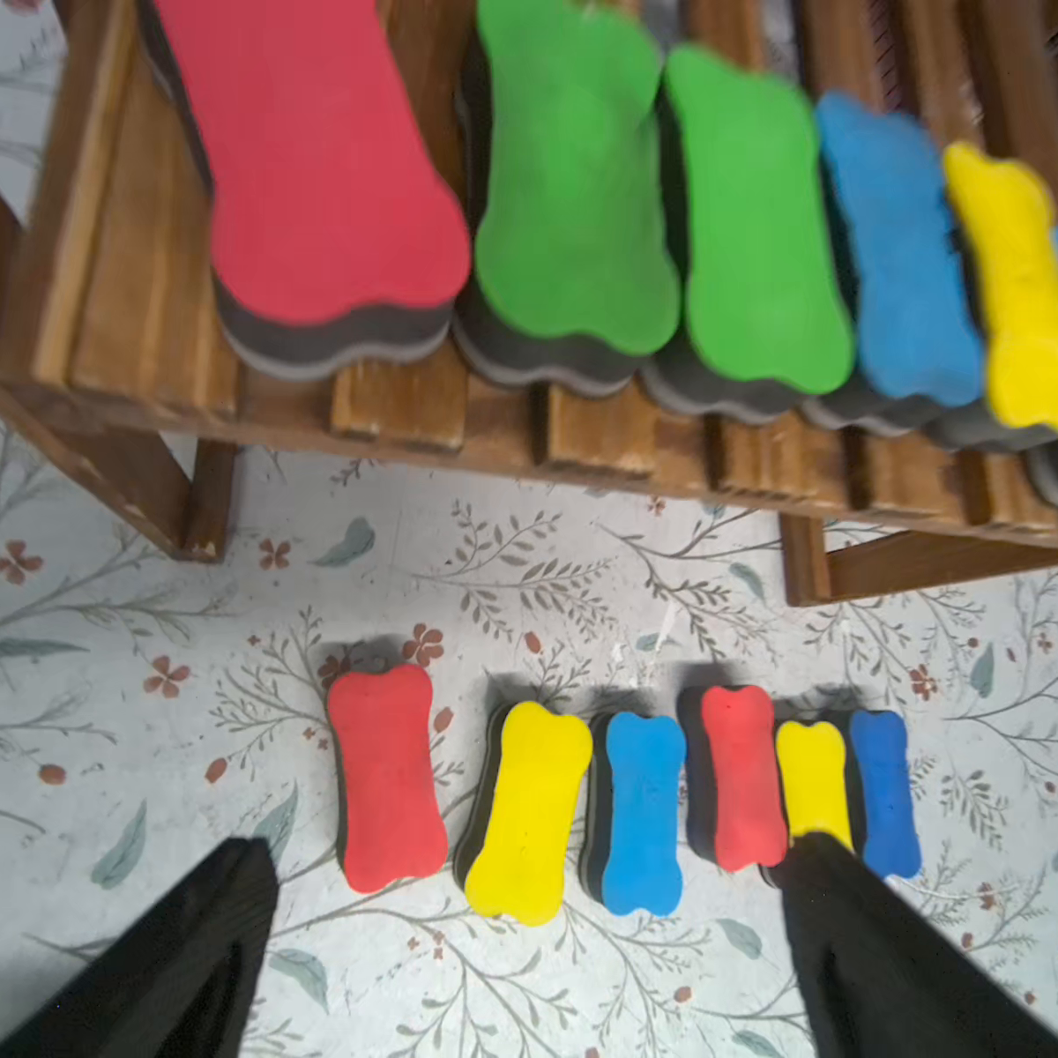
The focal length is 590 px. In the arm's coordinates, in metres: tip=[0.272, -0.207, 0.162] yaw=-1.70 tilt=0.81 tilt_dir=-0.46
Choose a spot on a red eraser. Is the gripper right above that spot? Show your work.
Red eraser: at (389, 778)
Where the gripper would land: (404, 780)
Offset right in the image ≈ -0.005 m
Offset up in the image ≈ 0.000 m
Image right, in the arm's axes = (cos(yaw), sin(yaw)) = (cos(-1.70), sin(-1.70)) = (-0.129, -0.992)
Image up, in the arm's axes = (-sin(yaw), cos(yaw)) = (0.992, -0.129)
Move = offset right * image right + offset up * image up = -0.005 * (-0.129, -0.992) + 0.000 * (0.992, -0.129) = (0.001, 0.005) m
Target = tip + move = (0.272, -0.207) + (0.001, 0.005) = (0.273, -0.202) m
Distance to move = sqrt(0.001^2 + 0.005^2) = 0.005 m
Lined up (within 0.02 m)? 0.005 < 0.02, so yes
